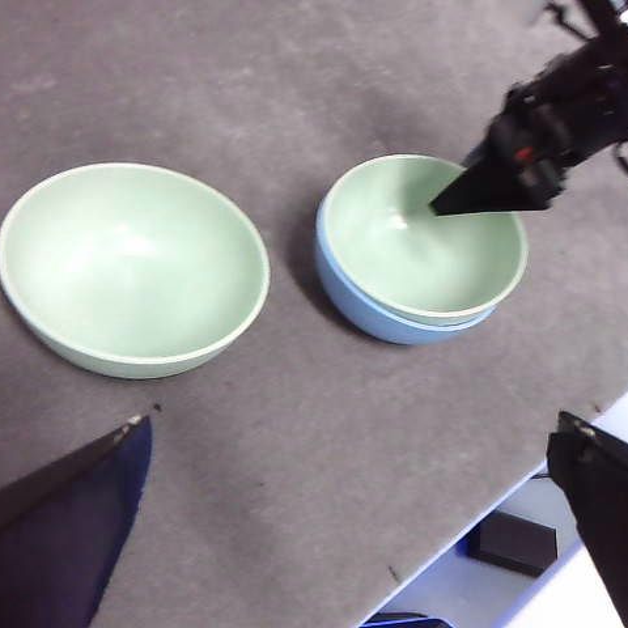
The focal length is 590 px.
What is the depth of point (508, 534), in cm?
126.0
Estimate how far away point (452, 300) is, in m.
0.43
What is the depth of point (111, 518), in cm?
11.2
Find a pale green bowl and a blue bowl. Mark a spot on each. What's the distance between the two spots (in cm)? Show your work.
Pale green bowl: at (132, 267), depth: about 37.7 cm
Blue bowl: at (377, 321), depth: about 38.0 cm
Gap in the image plane: about 15.9 cm
Depth gap = 38.0 - 37.7 = 0.3 cm
Total distance = sqrt(gap in the image plane^2 + depth gap^2) = sqrt(15.9^2 + 0.3^2) = 15.9 cm
